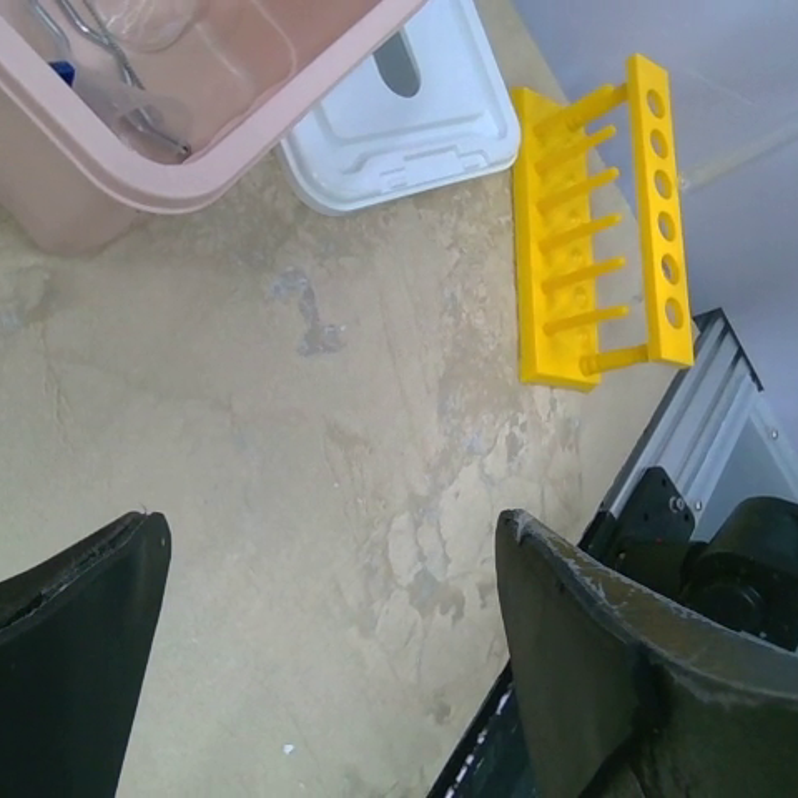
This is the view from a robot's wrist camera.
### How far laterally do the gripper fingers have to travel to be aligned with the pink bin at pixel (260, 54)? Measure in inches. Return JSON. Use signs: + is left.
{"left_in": 2}

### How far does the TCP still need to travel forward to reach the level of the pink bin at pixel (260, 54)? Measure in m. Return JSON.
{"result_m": 0.34}

